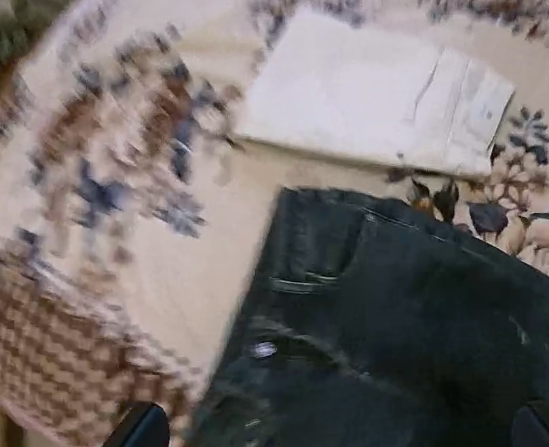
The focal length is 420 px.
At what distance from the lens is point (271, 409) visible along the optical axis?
14.49 inches

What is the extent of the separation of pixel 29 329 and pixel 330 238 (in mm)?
439

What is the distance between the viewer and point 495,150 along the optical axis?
0.423m

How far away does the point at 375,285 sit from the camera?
15.50 inches

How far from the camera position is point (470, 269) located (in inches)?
14.84

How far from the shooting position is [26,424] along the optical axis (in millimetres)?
464

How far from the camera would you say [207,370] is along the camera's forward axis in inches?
16.36

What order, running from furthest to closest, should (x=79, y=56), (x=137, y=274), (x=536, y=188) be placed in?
(x=79, y=56)
(x=137, y=274)
(x=536, y=188)

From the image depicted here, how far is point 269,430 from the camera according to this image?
362mm

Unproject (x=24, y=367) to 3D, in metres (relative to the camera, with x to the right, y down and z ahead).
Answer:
(-0.365, 0.185, 0.488)

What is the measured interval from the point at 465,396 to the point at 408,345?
75 millimetres

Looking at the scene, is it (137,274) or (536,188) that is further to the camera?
(137,274)

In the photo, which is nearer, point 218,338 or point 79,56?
point 218,338

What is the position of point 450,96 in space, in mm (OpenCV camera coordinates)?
(195, -151, 431)

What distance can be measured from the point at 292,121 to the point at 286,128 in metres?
0.011

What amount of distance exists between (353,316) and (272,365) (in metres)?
0.093

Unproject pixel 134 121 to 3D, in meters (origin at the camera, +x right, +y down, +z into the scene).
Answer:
(-0.208, -0.152, 0.573)

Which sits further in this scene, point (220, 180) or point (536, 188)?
point (220, 180)

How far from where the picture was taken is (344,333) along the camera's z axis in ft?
1.254

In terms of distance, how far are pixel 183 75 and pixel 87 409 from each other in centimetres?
46.9

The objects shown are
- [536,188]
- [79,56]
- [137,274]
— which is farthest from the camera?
[79,56]

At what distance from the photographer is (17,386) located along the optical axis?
48.3 cm

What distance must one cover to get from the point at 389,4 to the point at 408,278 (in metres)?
0.412
